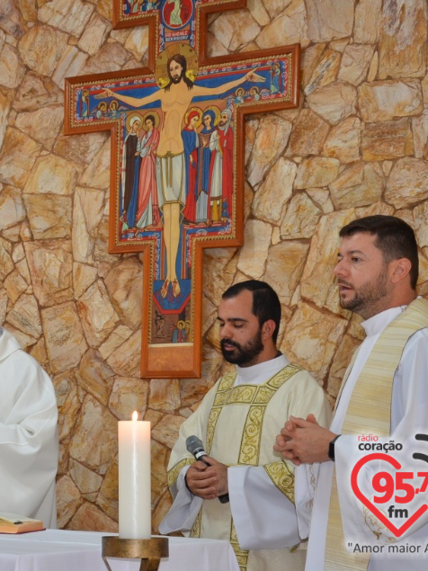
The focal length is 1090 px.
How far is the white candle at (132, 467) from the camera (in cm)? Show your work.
Endpoints: (134, 410), (133, 539)
Real span ≈ 29.2 cm
Span in the image = sqrt((134 - 133)^2 + (539 - 410)^2) = 129 px
Distance from the camera = focal length * real span / span in the image = 1090 * 29.2 / 129 = 246.7 cm
